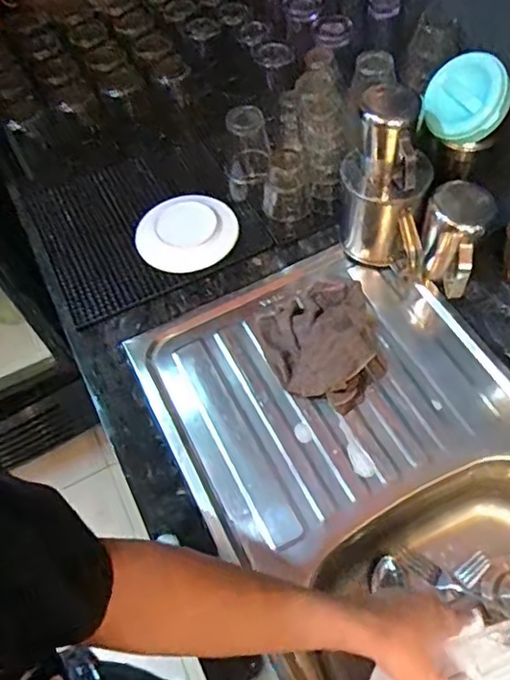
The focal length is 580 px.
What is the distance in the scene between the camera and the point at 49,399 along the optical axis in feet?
4.636

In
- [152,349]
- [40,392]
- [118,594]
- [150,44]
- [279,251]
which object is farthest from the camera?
[40,392]

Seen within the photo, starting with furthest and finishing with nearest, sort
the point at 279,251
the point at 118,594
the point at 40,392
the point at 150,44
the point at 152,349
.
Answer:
the point at 40,392
the point at 150,44
the point at 279,251
the point at 152,349
the point at 118,594

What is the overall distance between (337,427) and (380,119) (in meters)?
0.362

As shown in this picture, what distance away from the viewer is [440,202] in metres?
0.718

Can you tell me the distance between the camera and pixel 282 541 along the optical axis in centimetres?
60.9

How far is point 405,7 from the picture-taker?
0.781m

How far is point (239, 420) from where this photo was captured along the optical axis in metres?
0.691

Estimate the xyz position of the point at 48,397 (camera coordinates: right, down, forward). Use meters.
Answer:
(-0.487, 0.135, 1.406)

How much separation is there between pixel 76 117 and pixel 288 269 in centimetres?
43.0

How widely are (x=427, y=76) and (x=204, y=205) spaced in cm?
35.2

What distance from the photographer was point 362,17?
81.3 centimetres

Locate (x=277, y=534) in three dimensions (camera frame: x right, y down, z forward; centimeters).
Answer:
(2.5, 20.5, 61.5)

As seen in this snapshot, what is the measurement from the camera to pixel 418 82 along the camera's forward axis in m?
0.748

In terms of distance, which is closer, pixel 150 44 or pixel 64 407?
pixel 150 44

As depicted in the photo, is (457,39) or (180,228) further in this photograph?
(180,228)

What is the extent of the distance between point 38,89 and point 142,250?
1.004 ft

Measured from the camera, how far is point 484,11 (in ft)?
2.221

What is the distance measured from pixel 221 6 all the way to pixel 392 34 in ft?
1.042

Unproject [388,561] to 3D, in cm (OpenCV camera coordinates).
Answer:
(15.7, 25.9, 67.4)

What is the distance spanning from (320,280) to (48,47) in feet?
2.095

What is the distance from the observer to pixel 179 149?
0.994 meters

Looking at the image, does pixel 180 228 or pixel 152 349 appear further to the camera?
pixel 180 228
